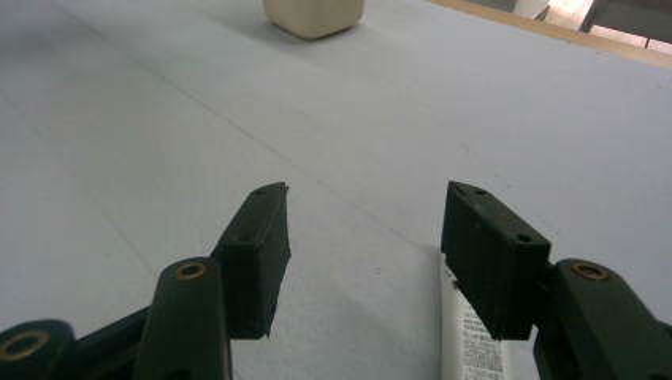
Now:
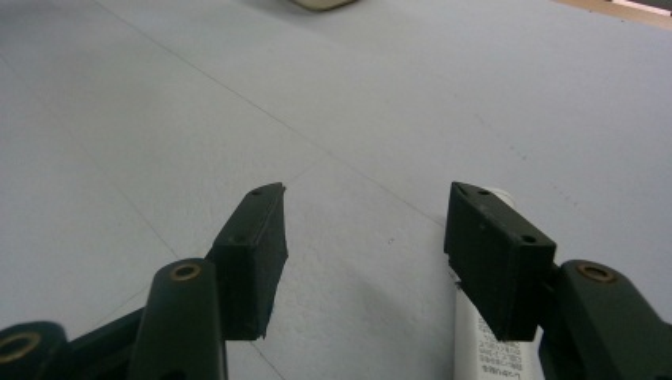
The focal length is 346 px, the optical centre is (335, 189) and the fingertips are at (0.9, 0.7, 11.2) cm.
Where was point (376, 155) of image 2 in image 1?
[364, 184]
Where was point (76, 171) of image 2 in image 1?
[65, 199]
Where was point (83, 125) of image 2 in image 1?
[73, 152]
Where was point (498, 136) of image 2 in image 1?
[483, 165]
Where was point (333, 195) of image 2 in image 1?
[322, 224]
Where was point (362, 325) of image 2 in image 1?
[350, 357]
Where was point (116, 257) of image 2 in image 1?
[104, 287]
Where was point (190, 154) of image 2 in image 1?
[181, 182]
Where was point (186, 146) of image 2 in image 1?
[176, 174]
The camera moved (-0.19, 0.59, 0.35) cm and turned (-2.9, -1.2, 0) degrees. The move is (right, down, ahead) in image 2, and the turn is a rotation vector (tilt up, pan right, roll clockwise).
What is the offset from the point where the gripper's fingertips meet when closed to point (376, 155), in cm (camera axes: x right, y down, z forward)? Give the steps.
Same point in image 1: (364, 184)
Lens distortion: small
Without the rotation = (364, 184) rotated by (2.9, 1.2, 0) degrees = (371, 166)
Shift in y = 166 - 155 = 11 px
Pixels from centre = 166 - 189 = -23 px
Depth = (focal length * move down - pixels from centre * move ahead) / shift = (346 * 0.59 - (-23) * 0.35) / 11 = (204.14 - (-8.05)) / 11 = 212.19 / 11 = 19.3 cm
Right of the camera = (x - centre x) * depth / focal length = (376 - 335) * 19.3 / 346 = 2.3 cm
Down from the camera = (y - centre y) * depth / focal length = (155 - 189) * 19.3 / 346 = -1.9 cm
Offset = (right, down, depth) - fingertips = (2.3, -1.9, 19.3) - (0.9, 0.7, 11.2) = (1.4, -2.6, 8.1) cm
Between the fingers? no
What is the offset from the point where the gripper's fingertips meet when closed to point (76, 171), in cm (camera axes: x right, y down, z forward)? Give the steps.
Same point in image 1: (65, 199)
Lens distortion: small, but the point shifts too little to triangulate reliably
Estimated depth ~ 18.2 cm
Right of the camera ~ -13.8 cm
Down from the camera ~ -0.9 cm
Offset = (right, down, depth) - fingertips = (-13.8, -0.9, 18.2) - (0.9, 0.7, 11.2) = (-14.7, -1.6, 7.0) cm
Between the fingers? no
